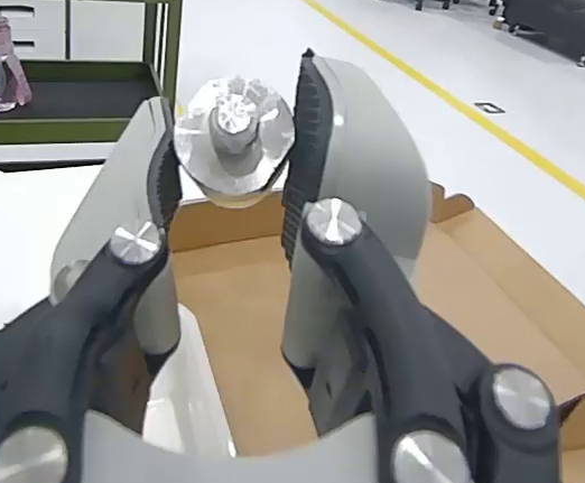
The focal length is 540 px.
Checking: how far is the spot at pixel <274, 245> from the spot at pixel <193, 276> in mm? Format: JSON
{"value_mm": 105}
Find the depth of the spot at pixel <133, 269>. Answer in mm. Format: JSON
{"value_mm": 87}
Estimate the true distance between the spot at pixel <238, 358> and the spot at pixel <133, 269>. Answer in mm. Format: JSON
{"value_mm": 455}
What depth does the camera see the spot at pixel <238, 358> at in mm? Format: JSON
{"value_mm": 530}
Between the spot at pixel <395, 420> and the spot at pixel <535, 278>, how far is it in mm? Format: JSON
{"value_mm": 658}
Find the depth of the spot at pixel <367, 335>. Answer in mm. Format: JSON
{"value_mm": 83}
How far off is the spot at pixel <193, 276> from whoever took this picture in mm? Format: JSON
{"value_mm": 594}
